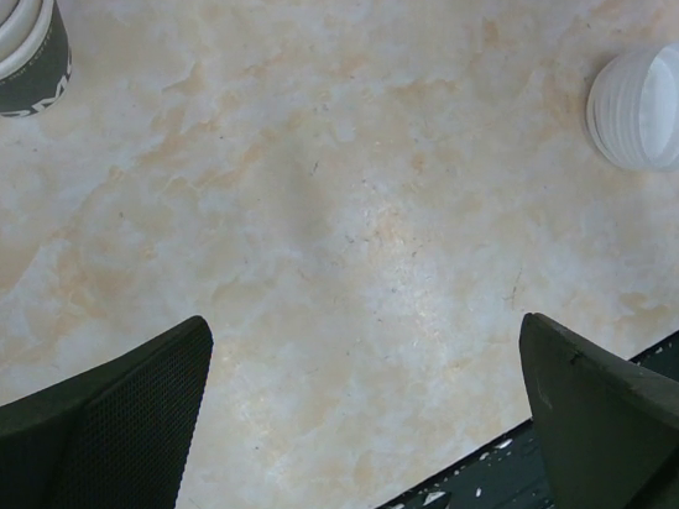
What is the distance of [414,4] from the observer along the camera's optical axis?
0.37 meters

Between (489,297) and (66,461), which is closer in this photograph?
(66,461)

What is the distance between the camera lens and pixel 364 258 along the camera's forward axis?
0.36 meters

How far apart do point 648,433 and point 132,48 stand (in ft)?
1.09

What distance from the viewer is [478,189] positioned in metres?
0.38

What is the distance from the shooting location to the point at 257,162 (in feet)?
1.12

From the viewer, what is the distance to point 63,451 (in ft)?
0.26

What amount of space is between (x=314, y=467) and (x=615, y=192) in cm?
30.8

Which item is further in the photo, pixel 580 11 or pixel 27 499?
pixel 580 11

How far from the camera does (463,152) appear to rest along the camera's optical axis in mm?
378

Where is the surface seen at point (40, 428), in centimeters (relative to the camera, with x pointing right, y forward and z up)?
(-4.1, 7.5, -2.4)

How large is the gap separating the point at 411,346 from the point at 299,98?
0.18 meters

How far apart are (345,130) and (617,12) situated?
24.9 cm

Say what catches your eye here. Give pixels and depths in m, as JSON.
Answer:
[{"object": "lids", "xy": [648, 104], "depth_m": 0.382}]

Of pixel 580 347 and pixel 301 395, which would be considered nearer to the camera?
pixel 580 347

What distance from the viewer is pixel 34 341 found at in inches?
12.18

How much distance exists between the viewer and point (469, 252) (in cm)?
38.0

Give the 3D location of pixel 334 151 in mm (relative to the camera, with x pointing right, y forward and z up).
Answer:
(-3, 354, 68)
